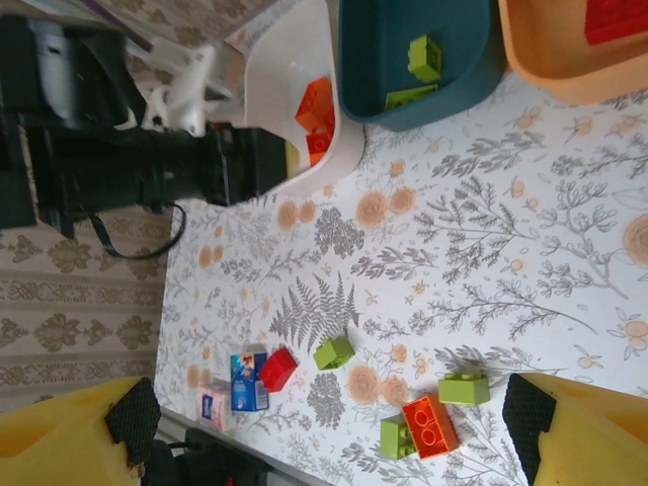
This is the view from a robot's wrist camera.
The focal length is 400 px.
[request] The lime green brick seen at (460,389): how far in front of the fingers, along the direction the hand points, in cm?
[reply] Approx. 17.2 cm.
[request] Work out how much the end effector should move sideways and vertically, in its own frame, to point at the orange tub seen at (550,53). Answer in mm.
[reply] To line the gripper up with the orange tub seen at (550,53) in its own frame, it should move 196 mm to the right and 77 mm up.
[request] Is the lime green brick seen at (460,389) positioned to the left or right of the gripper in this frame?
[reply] Hmm, right.
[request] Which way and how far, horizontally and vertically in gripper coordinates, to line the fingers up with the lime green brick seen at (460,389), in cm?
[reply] The gripper should go 11.0 cm to the right and 17.5 cm down.
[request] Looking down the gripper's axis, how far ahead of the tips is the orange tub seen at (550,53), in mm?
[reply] Around 307 mm forward.
